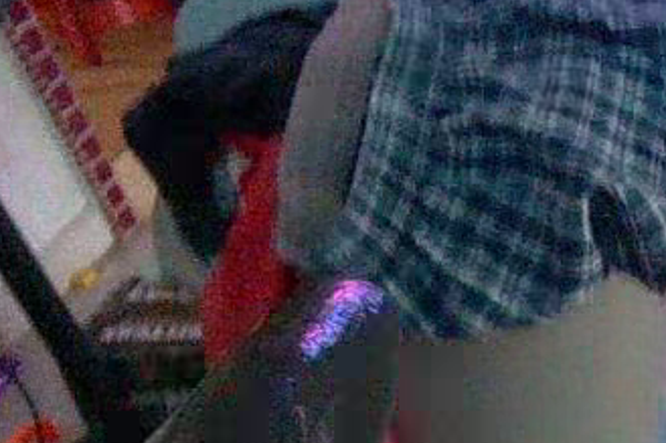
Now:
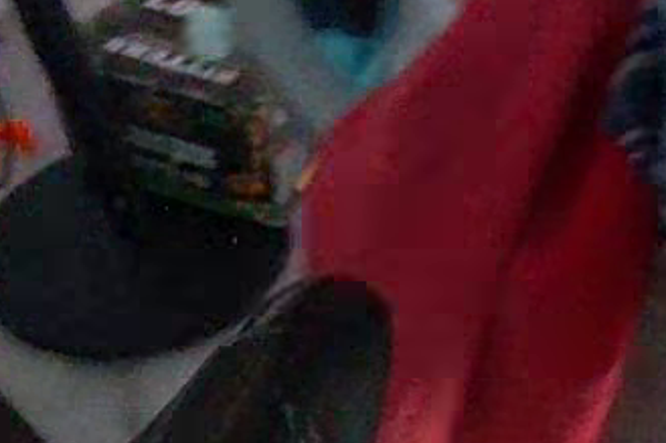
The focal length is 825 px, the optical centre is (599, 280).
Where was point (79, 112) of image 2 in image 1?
[90, 388]
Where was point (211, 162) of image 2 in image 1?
hidden
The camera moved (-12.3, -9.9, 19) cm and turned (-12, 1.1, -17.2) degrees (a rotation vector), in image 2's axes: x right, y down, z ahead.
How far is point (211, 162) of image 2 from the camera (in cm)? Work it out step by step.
In image 1: hidden, so can't triangulate
Depth ≈ 82.2 cm
